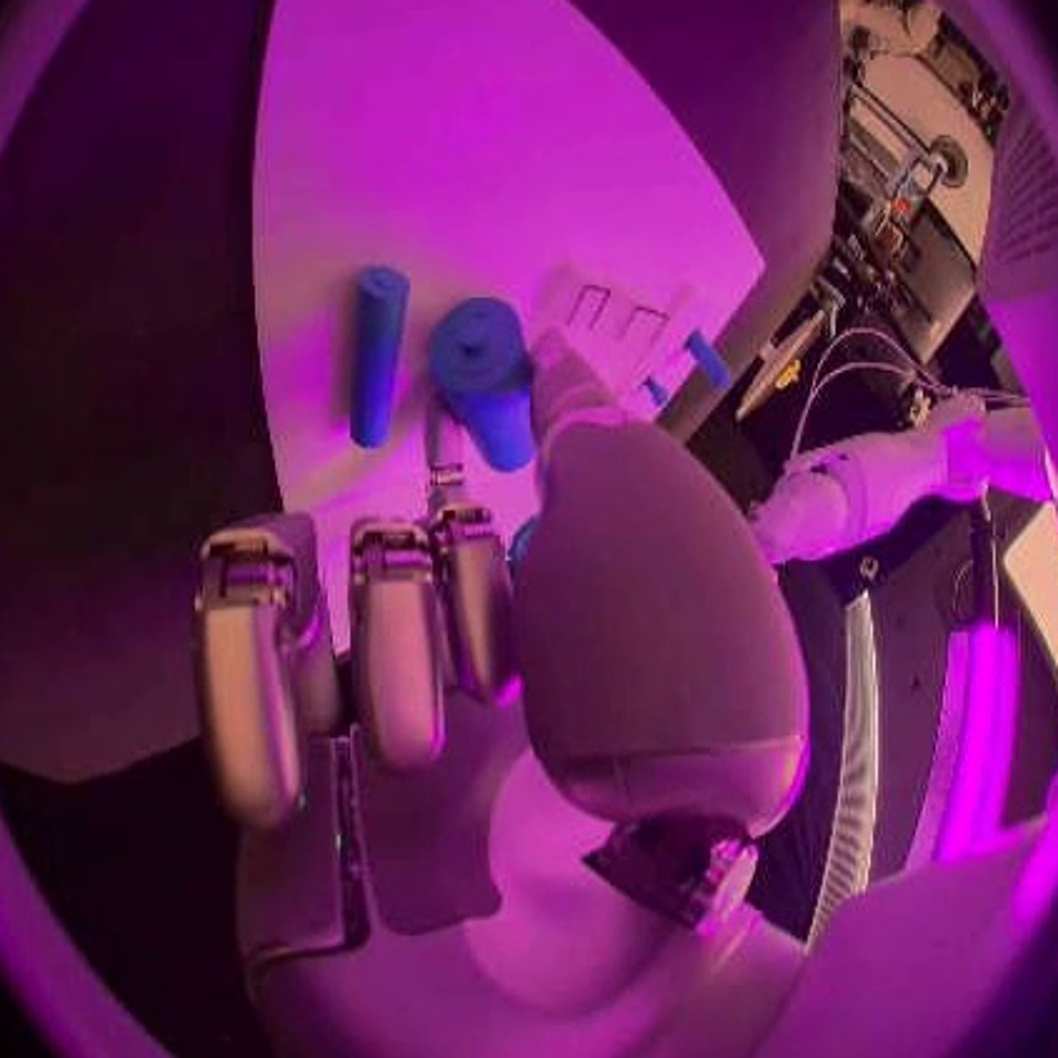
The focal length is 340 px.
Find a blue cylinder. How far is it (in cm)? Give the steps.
Pixel: (376, 351)
Edges: (360, 445), (386, 267)
Size in the image = √((386 − 360)² + (445 − 267)²) = 180 px
True size ≈ 4.8 cm
Distance from the camera = focal length × true size ÷ size in the image = 340 × 4.8 ÷ 180 = 9.1 cm
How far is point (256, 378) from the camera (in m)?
0.082
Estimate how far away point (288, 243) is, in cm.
6.3
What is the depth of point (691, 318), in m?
0.235
